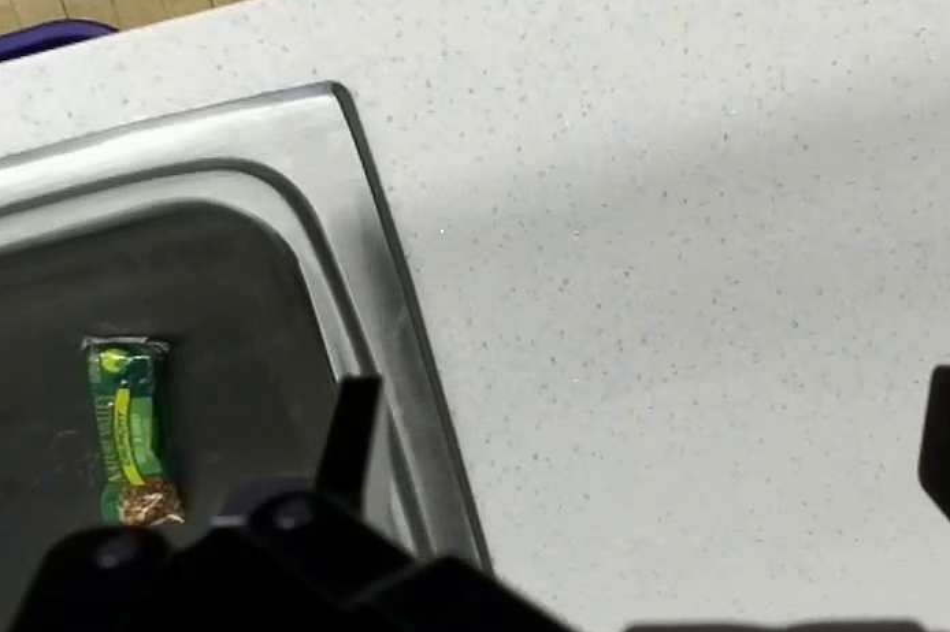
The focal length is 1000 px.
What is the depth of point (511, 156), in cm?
47.7
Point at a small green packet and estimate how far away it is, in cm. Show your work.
Position in the image: (126, 359)
Opposite edges: (97, 433), (164, 427)
Span in the image = √((164 − 97)² + (433 − 427)²) = 67 px
True span ≈ 4.0 cm
Depth = focal length × true span ÷ span in the image = 1000 × 4.0 ÷ 67 = 59.7 cm
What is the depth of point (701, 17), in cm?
46.8
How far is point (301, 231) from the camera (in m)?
0.475
